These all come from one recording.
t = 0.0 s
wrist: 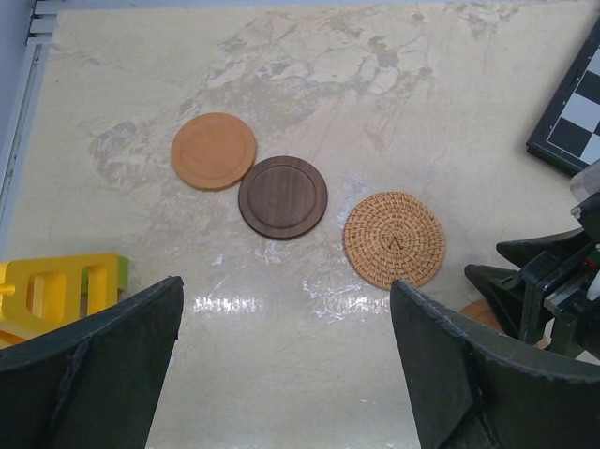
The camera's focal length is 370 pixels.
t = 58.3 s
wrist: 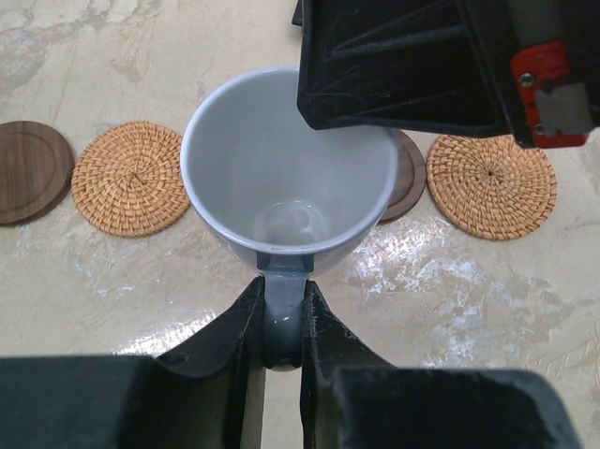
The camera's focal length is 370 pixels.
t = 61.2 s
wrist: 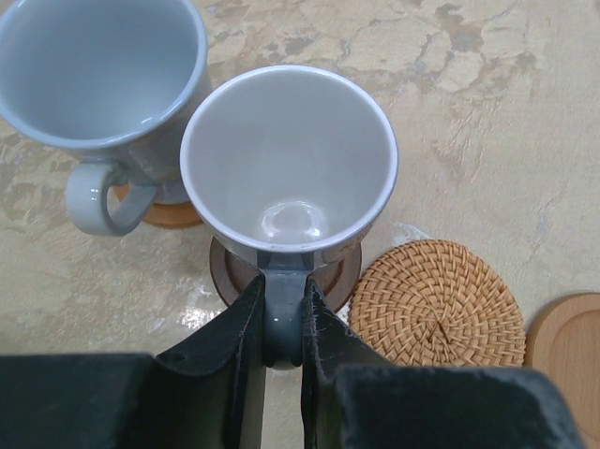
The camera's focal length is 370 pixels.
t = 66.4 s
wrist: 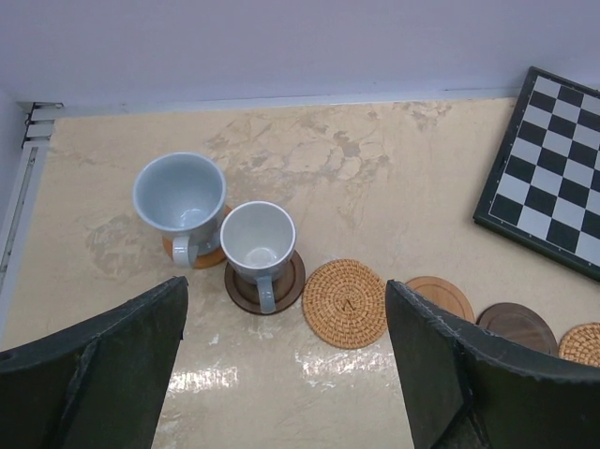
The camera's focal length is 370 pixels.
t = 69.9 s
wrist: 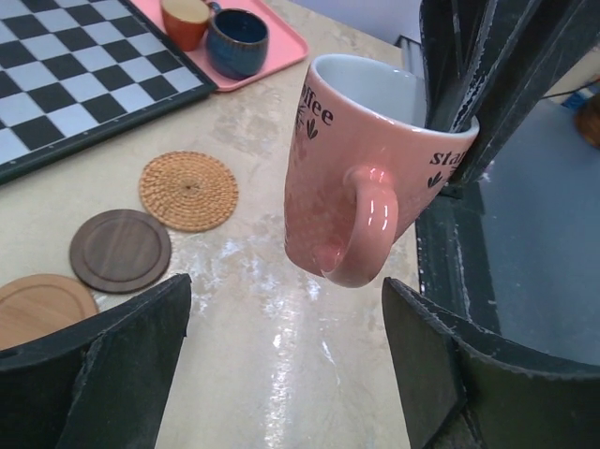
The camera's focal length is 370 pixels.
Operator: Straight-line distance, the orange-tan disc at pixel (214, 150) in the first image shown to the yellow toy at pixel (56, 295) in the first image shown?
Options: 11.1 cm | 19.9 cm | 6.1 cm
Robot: 19.9 cm
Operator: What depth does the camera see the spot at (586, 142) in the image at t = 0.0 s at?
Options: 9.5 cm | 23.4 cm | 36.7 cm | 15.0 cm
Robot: 36.7 cm
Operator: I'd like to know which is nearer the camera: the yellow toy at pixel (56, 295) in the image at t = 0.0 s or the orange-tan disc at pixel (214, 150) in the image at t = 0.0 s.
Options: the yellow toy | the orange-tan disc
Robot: the yellow toy
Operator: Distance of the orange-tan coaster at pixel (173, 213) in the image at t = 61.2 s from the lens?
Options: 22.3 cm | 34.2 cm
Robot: 22.3 cm
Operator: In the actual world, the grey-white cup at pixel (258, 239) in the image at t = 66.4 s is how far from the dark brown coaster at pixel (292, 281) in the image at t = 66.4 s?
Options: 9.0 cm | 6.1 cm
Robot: 6.1 cm
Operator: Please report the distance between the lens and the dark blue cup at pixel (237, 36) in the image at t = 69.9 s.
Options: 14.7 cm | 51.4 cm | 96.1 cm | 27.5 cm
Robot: 51.4 cm
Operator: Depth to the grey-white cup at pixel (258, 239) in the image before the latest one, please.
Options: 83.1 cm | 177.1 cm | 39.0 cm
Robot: 39.0 cm
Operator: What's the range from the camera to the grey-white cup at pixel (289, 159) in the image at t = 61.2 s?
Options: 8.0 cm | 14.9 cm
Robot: 14.9 cm
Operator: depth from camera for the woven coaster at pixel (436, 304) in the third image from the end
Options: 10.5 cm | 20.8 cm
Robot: 20.8 cm
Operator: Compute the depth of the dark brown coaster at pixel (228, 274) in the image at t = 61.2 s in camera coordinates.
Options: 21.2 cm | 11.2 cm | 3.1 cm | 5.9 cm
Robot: 21.2 cm
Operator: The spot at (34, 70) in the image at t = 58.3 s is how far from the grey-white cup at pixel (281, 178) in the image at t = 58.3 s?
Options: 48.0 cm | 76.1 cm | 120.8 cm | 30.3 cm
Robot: 30.3 cm
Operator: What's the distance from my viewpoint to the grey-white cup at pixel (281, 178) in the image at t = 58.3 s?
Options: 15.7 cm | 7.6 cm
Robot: 15.7 cm
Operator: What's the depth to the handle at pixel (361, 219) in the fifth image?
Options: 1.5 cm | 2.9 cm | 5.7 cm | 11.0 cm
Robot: 11.0 cm
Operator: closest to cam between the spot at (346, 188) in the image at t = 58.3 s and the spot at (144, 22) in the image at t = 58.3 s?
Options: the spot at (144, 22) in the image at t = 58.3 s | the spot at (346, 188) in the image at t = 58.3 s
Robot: the spot at (346, 188) in the image at t = 58.3 s
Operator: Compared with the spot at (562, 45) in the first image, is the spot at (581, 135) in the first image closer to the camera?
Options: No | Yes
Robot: Yes
